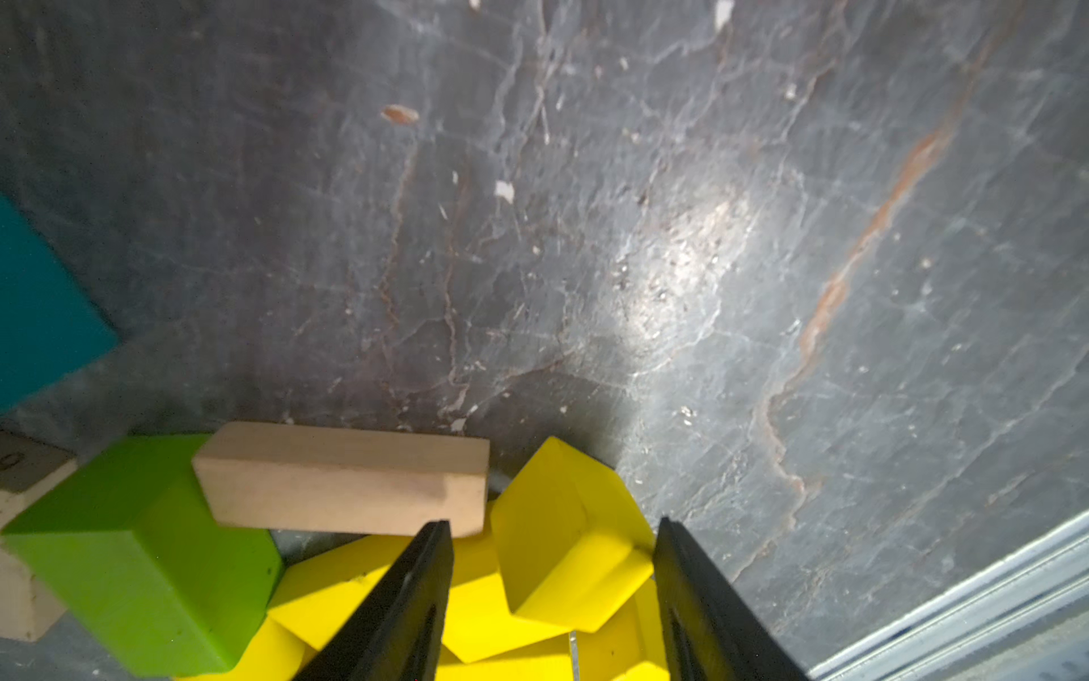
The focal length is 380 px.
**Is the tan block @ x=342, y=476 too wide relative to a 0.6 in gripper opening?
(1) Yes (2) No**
1

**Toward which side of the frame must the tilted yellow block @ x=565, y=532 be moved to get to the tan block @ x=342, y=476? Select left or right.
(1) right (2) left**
2

